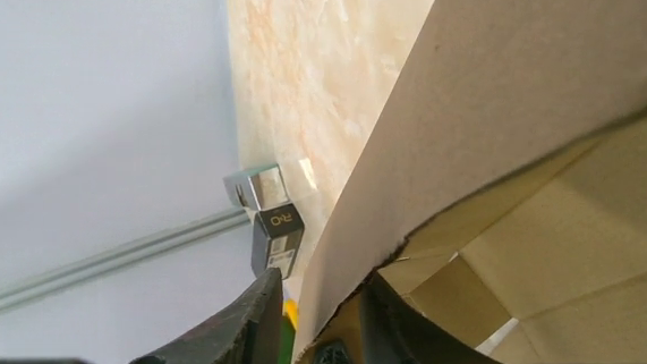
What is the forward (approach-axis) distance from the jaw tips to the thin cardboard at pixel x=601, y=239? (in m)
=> 0.023 meters
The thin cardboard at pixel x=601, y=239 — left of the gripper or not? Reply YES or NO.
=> NO
